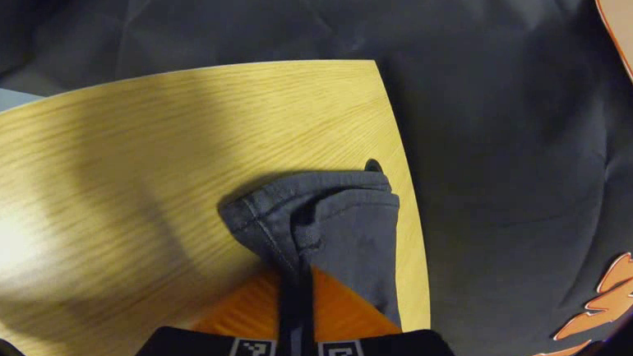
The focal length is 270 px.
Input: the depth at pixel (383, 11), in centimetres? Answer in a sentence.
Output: The photo places pixel (383, 11) at a depth of 30.3cm.
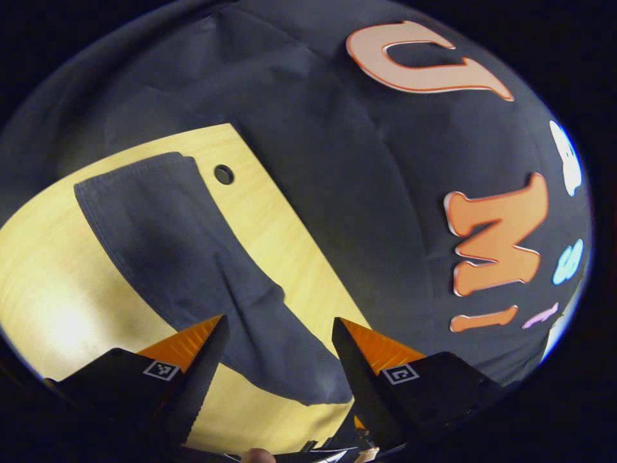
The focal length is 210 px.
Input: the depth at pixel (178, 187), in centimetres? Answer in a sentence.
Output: The photo places pixel (178, 187) at a depth of 30.2cm.
